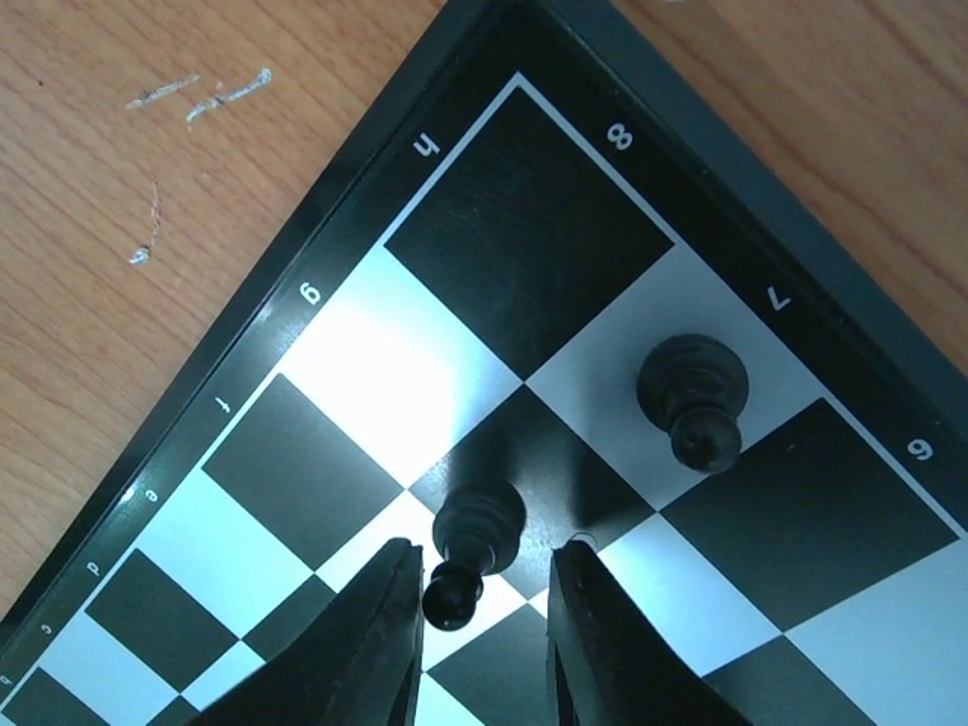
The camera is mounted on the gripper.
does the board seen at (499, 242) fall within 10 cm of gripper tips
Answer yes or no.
Yes.

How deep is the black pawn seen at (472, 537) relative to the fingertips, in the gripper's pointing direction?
Still 0.5 cm.

